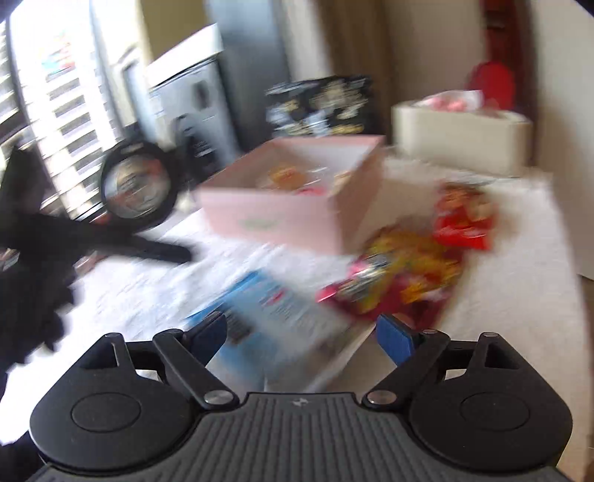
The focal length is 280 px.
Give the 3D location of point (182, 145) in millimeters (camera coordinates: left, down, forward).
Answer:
(557, -491, 1146)

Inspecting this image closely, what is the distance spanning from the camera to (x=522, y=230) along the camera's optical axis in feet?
0.827

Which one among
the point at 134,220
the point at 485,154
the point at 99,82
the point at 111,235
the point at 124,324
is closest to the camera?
the point at 111,235

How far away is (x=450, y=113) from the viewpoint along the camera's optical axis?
34.6 cm

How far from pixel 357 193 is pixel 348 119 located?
25.0cm

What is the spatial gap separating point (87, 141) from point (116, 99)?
0.398 metres

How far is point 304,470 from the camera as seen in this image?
3.6 centimetres

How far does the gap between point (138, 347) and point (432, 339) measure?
3.97 inches

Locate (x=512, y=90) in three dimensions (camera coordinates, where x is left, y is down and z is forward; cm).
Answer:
(-47.2, -35.9, 40.2)

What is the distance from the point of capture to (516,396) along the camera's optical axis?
4.4 centimetres

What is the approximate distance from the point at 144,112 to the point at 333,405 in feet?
6.079

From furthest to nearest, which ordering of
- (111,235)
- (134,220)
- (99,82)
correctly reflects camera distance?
(99,82)
(134,220)
(111,235)

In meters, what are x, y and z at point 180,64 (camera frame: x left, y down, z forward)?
(0.495, -0.763, 0.864)

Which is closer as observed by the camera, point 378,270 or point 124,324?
point 378,270

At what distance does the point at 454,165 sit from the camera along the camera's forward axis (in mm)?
394

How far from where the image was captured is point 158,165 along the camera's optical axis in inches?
46.91

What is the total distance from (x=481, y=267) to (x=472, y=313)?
0.061 m

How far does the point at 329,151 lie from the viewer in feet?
1.392

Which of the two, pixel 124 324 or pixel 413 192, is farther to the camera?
pixel 413 192

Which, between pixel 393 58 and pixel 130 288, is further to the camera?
pixel 393 58

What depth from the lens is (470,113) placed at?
331 millimetres

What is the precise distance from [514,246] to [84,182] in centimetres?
238.7

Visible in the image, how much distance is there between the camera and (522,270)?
210 millimetres
